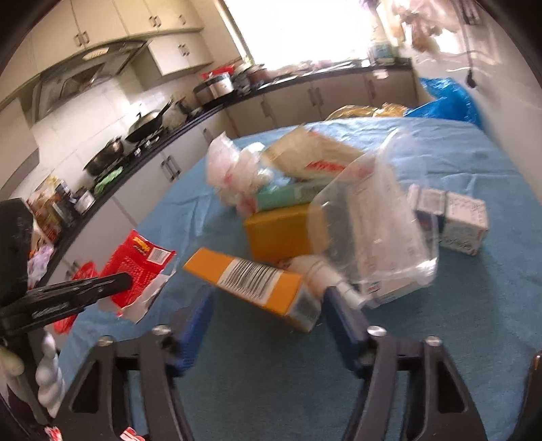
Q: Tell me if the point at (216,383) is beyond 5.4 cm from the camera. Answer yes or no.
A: Yes
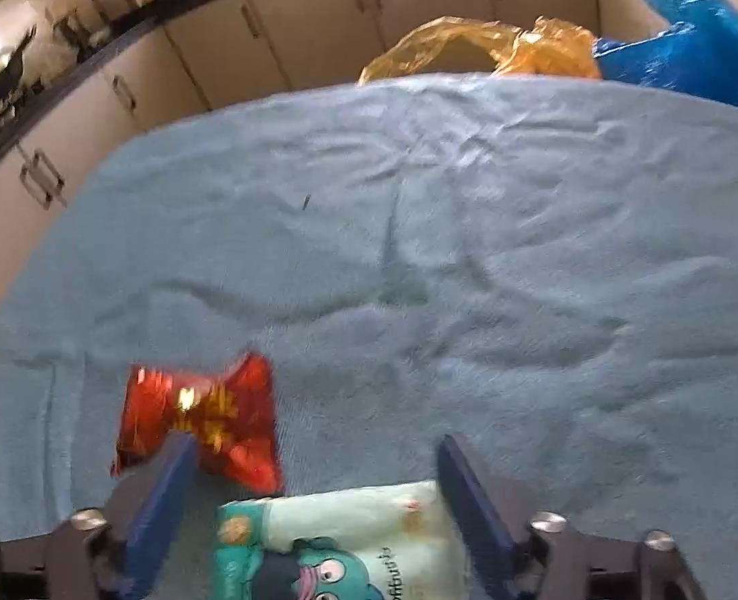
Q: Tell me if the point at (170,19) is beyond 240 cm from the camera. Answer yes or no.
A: No
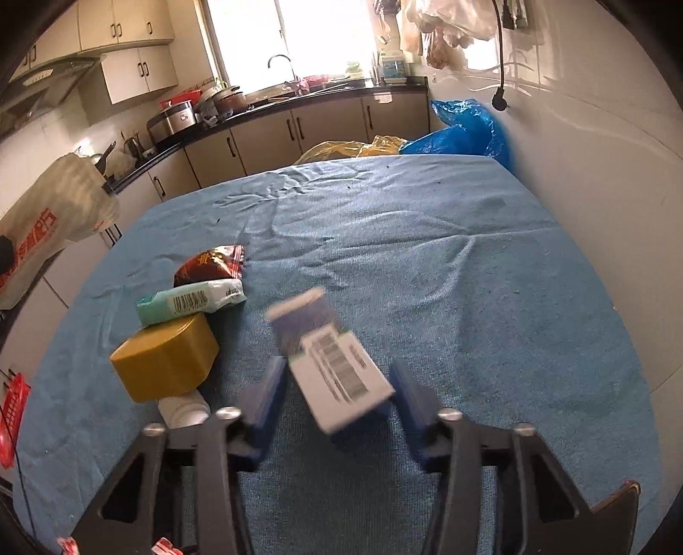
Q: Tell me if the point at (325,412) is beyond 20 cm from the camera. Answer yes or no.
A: No
